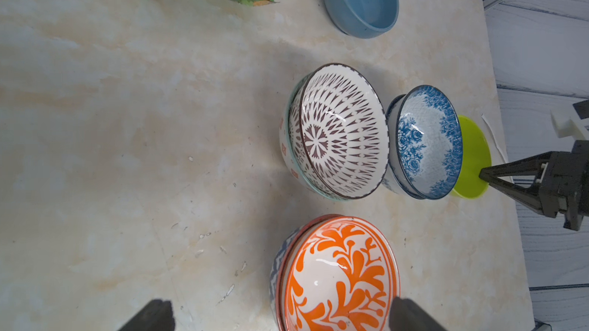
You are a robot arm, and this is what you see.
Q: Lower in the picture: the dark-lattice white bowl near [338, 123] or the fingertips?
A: The fingertips
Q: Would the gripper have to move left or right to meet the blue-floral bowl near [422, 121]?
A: Right
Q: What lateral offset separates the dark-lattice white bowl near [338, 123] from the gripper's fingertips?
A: 7.3 cm right
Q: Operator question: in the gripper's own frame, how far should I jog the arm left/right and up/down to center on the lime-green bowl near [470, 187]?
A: 27.8 cm right, then 10.1 cm down
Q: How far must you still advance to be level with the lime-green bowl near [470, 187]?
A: 23.3 cm
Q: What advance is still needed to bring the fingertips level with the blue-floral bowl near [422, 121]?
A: 23.2 cm
